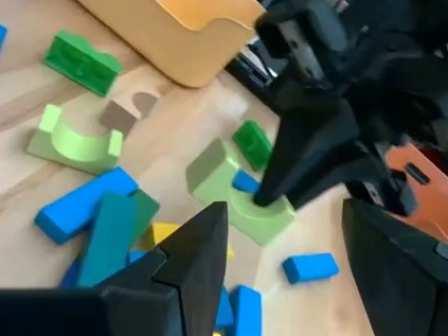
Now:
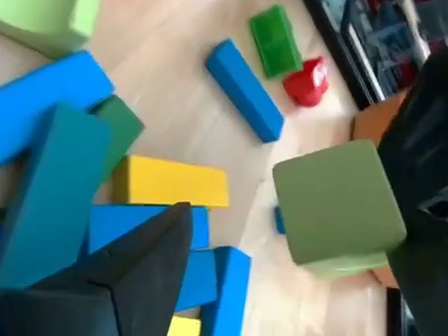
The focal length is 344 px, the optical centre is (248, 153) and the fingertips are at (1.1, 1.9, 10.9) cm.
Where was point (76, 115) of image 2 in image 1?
[117, 196]
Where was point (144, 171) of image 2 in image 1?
[163, 231]
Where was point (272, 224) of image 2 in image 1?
[281, 277]
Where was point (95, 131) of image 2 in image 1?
[127, 204]
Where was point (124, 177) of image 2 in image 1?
[150, 237]
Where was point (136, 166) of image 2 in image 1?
[157, 228]
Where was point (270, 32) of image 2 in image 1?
[250, 140]
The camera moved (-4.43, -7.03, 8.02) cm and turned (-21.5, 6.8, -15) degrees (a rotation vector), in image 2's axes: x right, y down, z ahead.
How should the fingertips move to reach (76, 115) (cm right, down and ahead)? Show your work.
Same point in image 1: (117, 196)
Lens distortion: small
Corrected for the turn = (117, 196) rotated by (21.5, -6.8, 15) degrees = (71, 19)
Parallax in y = 19 − 115 = -96 px
Pixels from centre = 19 − 153 = -134 px
Depth = (focal length × move down − pixels from centre × move ahead) ÷ parallax = (344 × (-7.03) − (-134) × 8.02) ÷ (-96) = (-2418.32 − (-1074.68)) ÷ (-96) = -1343.64 ÷ (-96) = 14.0 cm
Right of the camera = (x − centre x) × depth ÷ focal length = (76 − 248) × 14.0 ÷ 344 = -7.0 cm
Down from the camera = (y − centre y) × depth ÷ focal length = (115 − 153) × 14.0 ÷ 344 = -1.5 cm
From the fingertips = (right, down, depth) − fingertips = (-7.0, -1.5, 14.0) − (1.1, 1.9, 10.9) = (-8.1, -3.4, 3.1) cm
Would the fingertips close on that exact spot? no
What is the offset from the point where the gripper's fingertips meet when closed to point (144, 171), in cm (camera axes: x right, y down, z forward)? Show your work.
Same point in image 1: (163, 231)
Lens distortion: small
Corrected for the turn = (163, 231) rotated by (21.5, -6.8, 15) degrees = (117, 71)
Parallax in y = 71 − 171 = -100 px
Pixels from centre = 71 − 153 = -82 px
Depth = (focal length × move down − pixels from centre × move ahead) ÷ parallax = (344 × (-7.03) − (-82) × 8.02) ÷ (-100) = (-2418.32 − (-657.64)) ÷ (-100) = -1760.68 ÷ (-100) = 17.6 cm
Right of the camera = (x − centre x) × depth ÷ focal length = (144 − 248) × 17.6 ÷ 344 = -5.3 cm
Down from the camera = (y − centre y) × depth ÷ focal length = (171 − 153) × 17.6 ÷ 344 = 0.9 cm
From the fingertips = (right, down, depth) − fingertips = (-5.3, 0.9, 17.6) − (1.1, 1.9, 10.9) = (-6.4, -1.0, 6.7) cm
Would the fingertips close on that exact spot? no
